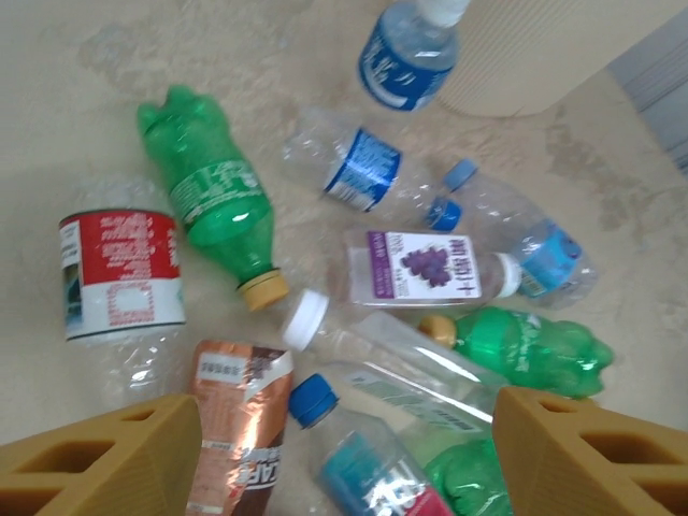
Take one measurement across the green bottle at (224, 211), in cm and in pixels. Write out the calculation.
Real size ≈ 15.7 cm
Edges: (167, 95), (270, 303)
Size in pixels = √((270 − 167)² + (303 − 95)²) = 232 px
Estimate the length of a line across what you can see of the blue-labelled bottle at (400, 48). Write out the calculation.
Real size ≈ 6.4 cm
Edges: (367, 42), (457, 60)
Size in pixels = √((457 − 367)² + (60 − 42)²) = 92 px
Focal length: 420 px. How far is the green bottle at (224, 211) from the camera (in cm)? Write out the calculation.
Depth = focal length × real size ÷ size in pixels = 420 × 15.7 ÷ 232 = 28.4 cm
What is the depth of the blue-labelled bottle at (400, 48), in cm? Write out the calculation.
Depth = focal length × real size ÷ size in pixels = 420 × 6.4 ÷ 92 = 29.2 cm
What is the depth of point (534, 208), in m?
0.387
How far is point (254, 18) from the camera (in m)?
0.402
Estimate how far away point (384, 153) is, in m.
0.325
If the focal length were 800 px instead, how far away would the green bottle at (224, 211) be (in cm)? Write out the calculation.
Depth = focal length × real size ÷ size in pixels = 800 × 15.7 ÷ 232 = 54.1 cm
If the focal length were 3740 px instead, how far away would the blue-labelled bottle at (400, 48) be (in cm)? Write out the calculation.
Depth = focal length × real size ÷ size in pixels = 3740 × 6.4 ÷ 92 = 260.2 cm
